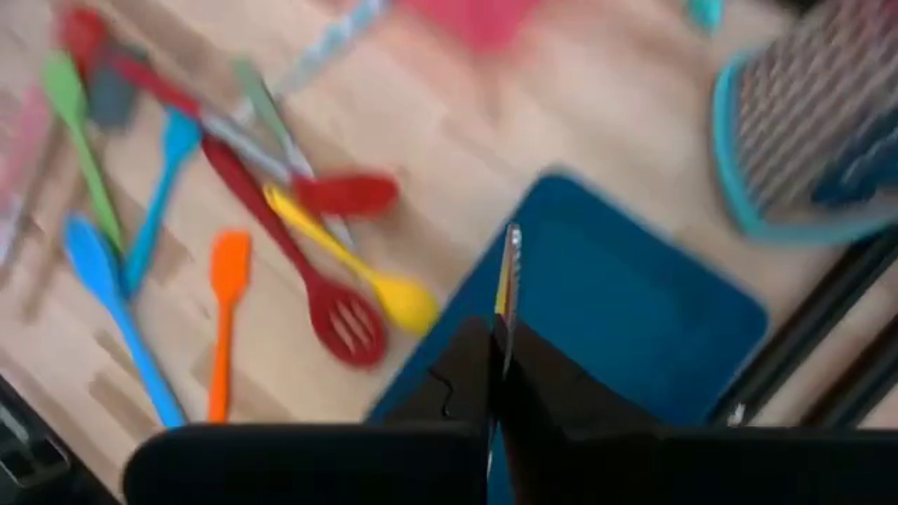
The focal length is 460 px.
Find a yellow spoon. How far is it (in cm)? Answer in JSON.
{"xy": [410, 303], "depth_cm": 39.5}
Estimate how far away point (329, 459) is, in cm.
3.5
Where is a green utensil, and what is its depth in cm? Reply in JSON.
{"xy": [63, 90], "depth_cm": 45.0}
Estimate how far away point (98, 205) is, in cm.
44.7
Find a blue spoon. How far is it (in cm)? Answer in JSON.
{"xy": [183, 135], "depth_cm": 43.8}
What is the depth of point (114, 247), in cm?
44.4
